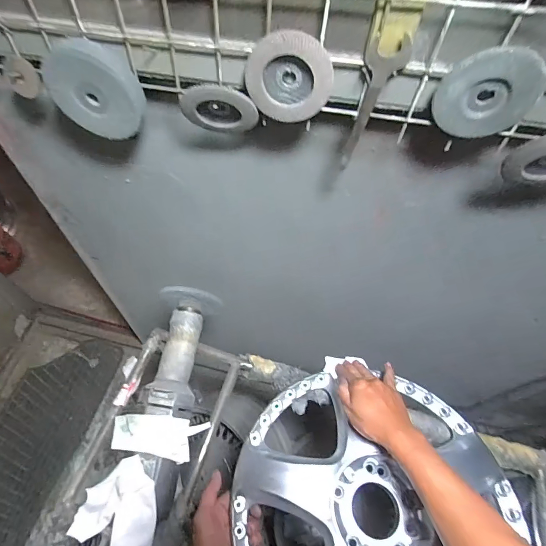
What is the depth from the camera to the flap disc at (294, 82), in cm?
37.7
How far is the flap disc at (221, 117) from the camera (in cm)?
42.7
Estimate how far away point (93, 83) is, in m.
0.42
